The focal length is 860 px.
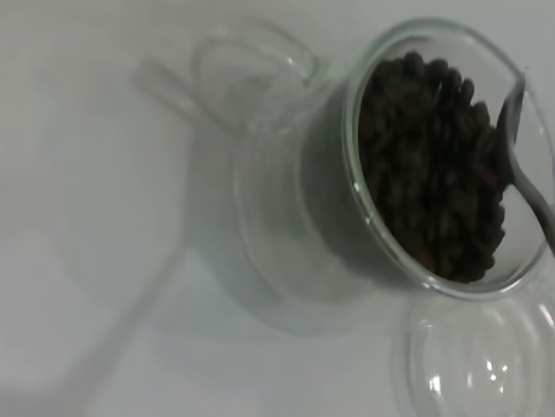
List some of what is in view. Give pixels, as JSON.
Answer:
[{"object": "blue spoon", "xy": [552, 220]}]

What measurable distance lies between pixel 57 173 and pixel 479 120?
0.443 feet

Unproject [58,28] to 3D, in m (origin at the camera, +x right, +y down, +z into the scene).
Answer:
(-0.070, -0.058, 0.287)

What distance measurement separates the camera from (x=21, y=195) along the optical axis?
10.52 inches

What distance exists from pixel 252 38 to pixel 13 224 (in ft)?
0.382

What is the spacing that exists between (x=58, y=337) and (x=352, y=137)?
106 mm

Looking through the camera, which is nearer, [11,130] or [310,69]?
[11,130]

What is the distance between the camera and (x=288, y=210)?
31.0 cm

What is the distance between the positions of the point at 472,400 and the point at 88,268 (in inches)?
6.34

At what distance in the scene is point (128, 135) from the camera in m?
0.290

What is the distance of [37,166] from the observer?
0.892ft

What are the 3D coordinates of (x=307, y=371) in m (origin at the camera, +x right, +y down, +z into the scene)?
(0.011, 0.058, 0.302)

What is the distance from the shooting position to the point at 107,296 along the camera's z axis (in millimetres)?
273

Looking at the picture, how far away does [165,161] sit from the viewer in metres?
0.295

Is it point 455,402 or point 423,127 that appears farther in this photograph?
point 455,402

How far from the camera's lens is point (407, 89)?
0.877 feet

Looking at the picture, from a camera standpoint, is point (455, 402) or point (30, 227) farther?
point (455, 402)

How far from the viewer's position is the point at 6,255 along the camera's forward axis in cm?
26.0
